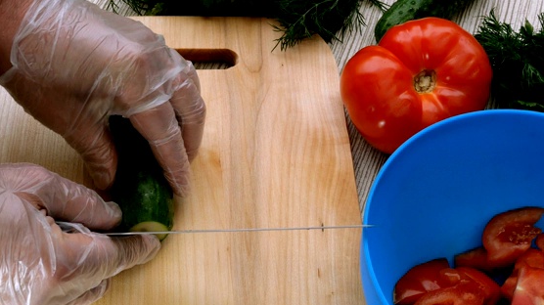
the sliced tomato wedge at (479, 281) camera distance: 63.3 centimeters
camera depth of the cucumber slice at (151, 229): 65.1 centimeters
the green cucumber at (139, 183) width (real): 3.6 centimeters
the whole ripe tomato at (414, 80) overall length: 9.9 centimeters
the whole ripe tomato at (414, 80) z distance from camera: 68.4 centimeters
